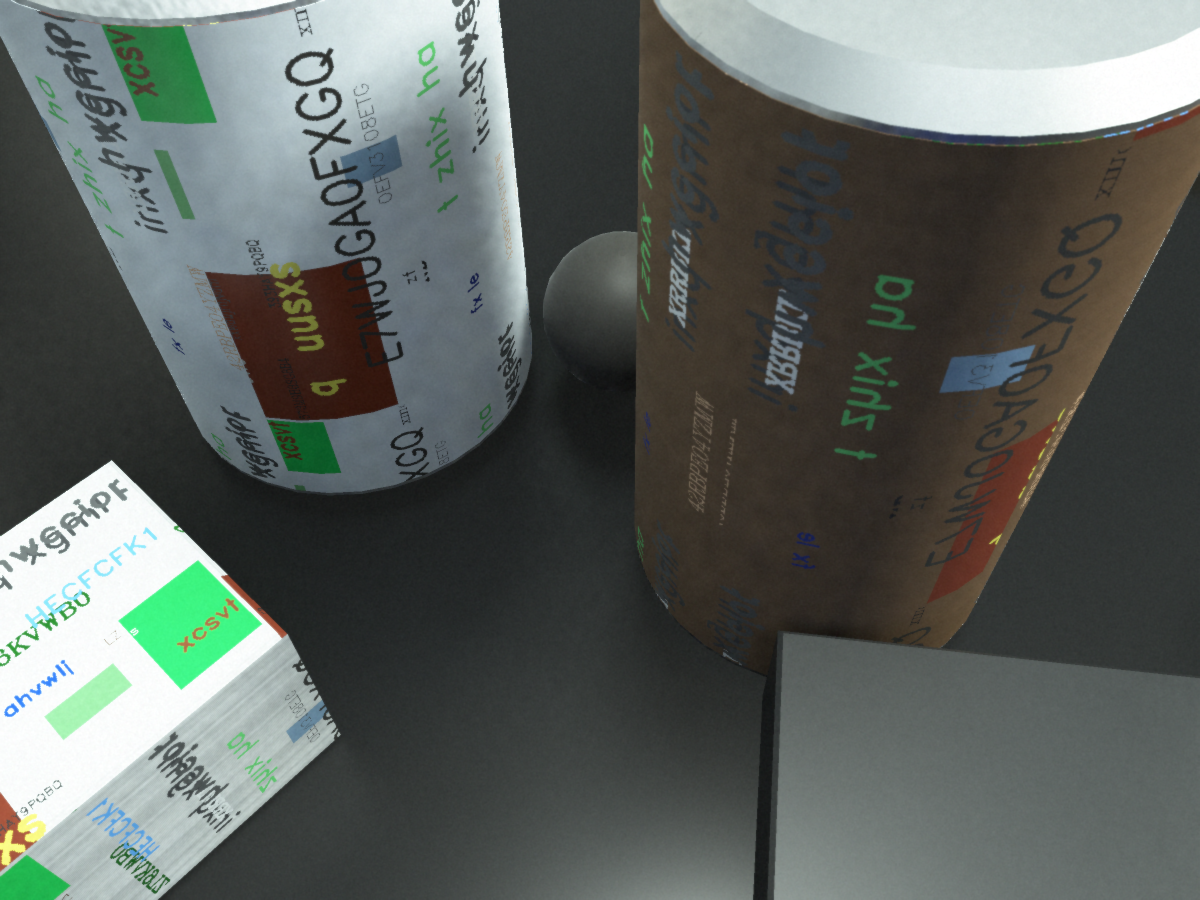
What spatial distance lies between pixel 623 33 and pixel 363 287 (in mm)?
177

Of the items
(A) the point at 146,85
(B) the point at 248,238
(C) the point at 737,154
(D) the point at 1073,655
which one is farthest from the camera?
(D) the point at 1073,655

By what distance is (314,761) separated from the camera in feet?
0.612

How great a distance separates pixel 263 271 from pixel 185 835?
0.087 m

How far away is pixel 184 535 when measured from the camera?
0.169m

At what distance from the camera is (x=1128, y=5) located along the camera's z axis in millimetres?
103

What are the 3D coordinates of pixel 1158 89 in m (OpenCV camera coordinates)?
(0.051, -0.033, 0.099)

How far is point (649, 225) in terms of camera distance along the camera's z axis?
5.42 inches

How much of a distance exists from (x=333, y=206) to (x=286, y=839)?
0.102 m

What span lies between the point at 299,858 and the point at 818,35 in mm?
146

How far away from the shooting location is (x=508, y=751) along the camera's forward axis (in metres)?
0.187

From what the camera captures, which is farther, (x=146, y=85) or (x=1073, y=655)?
(x=1073, y=655)

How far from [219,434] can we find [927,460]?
13.6 centimetres

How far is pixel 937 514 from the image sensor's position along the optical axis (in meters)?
0.147

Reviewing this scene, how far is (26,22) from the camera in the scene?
0.140 metres

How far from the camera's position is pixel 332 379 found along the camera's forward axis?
0.617ft

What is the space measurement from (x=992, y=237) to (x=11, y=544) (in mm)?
147

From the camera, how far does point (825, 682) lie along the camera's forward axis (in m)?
0.165

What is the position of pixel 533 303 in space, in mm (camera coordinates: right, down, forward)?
(-15, -34, 251)

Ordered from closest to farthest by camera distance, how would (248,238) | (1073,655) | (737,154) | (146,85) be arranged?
(737,154) → (146,85) → (248,238) → (1073,655)

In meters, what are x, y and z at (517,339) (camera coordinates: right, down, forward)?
(-0.016, -0.022, 0.218)

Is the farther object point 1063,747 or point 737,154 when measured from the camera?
point 1063,747
